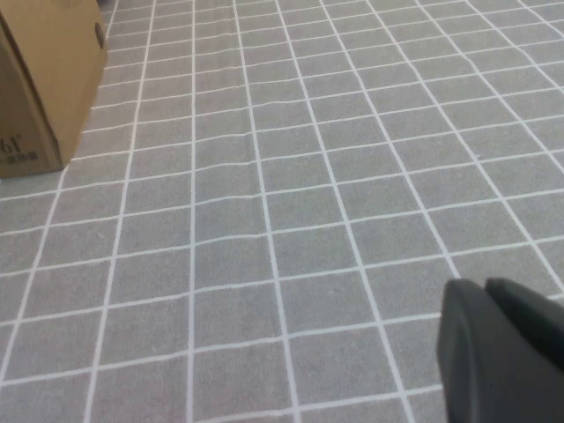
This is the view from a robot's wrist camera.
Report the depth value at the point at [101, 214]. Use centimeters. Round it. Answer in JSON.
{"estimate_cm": 36}

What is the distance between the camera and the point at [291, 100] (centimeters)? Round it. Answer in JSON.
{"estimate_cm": 44}

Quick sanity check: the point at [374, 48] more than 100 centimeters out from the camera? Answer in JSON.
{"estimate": false}

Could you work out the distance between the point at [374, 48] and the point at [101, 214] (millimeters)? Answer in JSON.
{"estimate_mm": 298}

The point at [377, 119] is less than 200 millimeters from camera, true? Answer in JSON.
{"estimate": false}

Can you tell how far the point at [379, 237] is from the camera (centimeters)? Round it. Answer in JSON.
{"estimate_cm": 31}

